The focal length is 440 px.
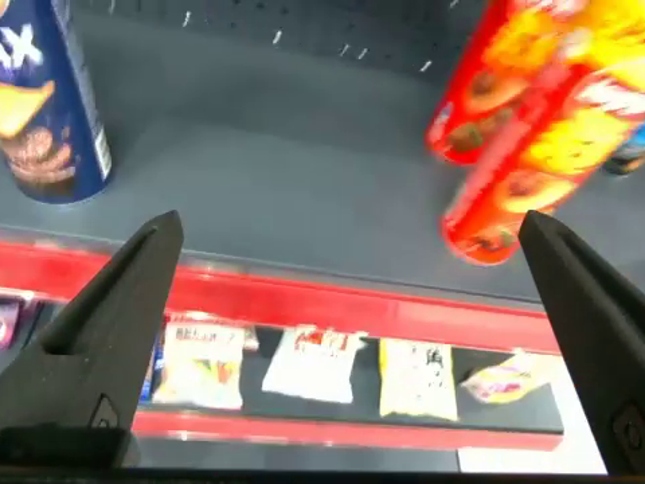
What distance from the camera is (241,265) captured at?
30.2cm

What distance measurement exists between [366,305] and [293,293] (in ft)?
0.18

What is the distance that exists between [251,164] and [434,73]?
27.1 centimetres

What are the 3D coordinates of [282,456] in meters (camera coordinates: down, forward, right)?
(0.448, 0.912, -0.084)

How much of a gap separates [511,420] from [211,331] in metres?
0.52

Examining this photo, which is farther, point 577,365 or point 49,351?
point 577,365

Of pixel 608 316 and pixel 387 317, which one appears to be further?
pixel 387 317

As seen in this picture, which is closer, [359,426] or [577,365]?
[577,365]

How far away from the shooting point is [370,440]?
0.71m

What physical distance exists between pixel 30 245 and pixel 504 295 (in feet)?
1.10

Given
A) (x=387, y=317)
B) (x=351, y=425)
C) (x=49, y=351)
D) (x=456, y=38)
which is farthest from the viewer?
(x=351, y=425)

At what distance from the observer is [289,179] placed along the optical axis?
0.36 metres

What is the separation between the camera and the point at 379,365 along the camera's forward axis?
0.73 metres

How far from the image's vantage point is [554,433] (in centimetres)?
76.0

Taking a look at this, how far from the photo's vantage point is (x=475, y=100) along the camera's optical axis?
0.37m

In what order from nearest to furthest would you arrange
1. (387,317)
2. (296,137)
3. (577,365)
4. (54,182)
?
1. (577,365)
2. (54,182)
3. (387,317)
4. (296,137)

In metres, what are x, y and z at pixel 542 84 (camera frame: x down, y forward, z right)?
(-0.091, 0.256, 0.127)

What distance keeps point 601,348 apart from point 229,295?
249 millimetres

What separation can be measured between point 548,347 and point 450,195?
0.15 metres

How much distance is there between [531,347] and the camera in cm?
36.5

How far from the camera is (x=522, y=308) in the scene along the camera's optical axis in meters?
0.34

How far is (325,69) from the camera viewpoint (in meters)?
0.48

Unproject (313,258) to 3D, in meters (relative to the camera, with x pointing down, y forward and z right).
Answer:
(0.012, 0.319, -0.007)
